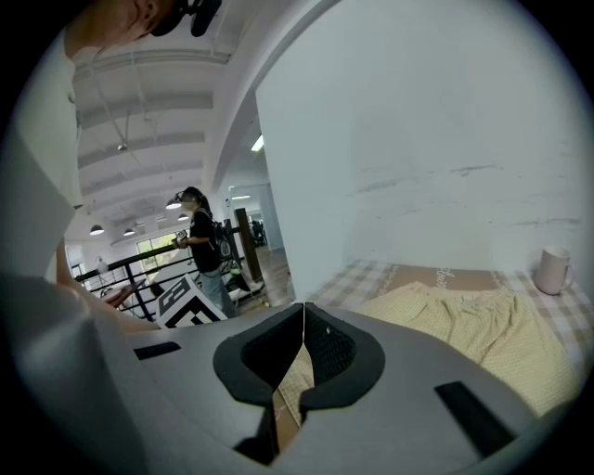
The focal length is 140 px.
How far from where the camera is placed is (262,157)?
3.679 metres

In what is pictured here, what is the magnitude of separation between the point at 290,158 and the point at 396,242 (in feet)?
2.222

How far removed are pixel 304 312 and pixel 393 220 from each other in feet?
1.505

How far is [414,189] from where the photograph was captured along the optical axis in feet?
1.143

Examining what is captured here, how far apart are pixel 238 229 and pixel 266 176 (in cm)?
317.8

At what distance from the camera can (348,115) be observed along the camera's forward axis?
426 mm

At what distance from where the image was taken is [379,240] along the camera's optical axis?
479mm

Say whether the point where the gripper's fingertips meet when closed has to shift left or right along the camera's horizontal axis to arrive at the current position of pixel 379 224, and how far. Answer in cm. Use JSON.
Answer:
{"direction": "right", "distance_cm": 28.4}

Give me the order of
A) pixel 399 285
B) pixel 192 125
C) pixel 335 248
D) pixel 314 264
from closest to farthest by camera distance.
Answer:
pixel 399 285 < pixel 335 248 < pixel 314 264 < pixel 192 125

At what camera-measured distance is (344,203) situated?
1.826 ft

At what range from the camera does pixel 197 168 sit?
3941 mm

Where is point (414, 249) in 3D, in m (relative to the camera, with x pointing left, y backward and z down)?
(-0.366, -0.385, 0.043)

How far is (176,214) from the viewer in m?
4.262

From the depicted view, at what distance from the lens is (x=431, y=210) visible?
0.323 meters

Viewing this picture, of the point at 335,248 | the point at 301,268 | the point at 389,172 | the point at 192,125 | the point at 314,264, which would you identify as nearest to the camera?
the point at 389,172

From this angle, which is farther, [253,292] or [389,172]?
[253,292]

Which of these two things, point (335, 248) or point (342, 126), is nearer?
point (342, 126)

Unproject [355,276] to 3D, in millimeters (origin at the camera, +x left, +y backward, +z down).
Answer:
(-179, -446, 135)

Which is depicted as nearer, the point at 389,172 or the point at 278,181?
the point at 389,172

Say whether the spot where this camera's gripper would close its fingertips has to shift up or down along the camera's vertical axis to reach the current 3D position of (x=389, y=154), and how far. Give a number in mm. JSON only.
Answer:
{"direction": "up", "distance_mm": 317}

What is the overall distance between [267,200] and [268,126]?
13.225 ft

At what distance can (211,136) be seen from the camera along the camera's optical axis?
2239 millimetres

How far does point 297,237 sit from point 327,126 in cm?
61.0

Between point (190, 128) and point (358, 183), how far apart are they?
13.940 feet

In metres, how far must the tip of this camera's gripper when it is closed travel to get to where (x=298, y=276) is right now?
0.890

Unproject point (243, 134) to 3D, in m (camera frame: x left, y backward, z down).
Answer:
(0.738, -1.483, -1.283)

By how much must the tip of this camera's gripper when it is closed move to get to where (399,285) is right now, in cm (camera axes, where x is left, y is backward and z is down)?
(-27.6, -22.4, 8.3)
